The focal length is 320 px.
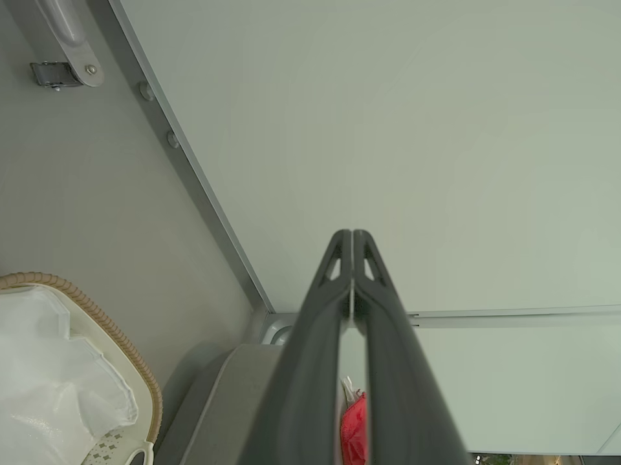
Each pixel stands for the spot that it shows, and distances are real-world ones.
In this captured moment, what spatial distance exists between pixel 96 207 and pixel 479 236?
73.9 centimetres

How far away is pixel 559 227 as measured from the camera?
595 millimetres

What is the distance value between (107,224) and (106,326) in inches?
9.39

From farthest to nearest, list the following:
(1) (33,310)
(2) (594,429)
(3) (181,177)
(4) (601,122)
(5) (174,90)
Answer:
1. (2) (594,429)
2. (3) (181,177)
3. (5) (174,90)
4. (4) (601,122)
5. (1) (33,310)

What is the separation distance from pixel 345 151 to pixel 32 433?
0.602m

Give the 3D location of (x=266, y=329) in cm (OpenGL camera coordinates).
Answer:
(-12.7, -29.0, -96.6)

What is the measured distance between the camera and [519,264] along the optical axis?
68.3cm

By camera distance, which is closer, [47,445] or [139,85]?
[47,445]

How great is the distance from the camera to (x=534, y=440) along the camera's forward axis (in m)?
1.222

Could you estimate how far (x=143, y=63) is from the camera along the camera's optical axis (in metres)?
0.573

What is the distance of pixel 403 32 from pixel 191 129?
431 mm

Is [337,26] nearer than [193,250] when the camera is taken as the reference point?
Yes

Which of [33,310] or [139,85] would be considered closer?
[33,310]

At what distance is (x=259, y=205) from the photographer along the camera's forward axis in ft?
2.390

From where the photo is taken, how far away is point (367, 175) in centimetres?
62.3

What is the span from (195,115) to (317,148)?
24.4cm

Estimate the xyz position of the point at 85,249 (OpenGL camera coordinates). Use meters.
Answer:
(-0.359, -0.027, -0.531)

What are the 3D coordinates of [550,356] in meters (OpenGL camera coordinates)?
(0.708, -0.371, -0.855)

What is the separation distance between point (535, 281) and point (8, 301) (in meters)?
0.921

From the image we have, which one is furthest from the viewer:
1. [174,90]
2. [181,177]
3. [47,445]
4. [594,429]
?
[594,429]

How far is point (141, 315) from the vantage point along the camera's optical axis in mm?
625

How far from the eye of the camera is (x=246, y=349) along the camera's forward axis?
69.9 centimetres

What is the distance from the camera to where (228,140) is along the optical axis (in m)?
0.637
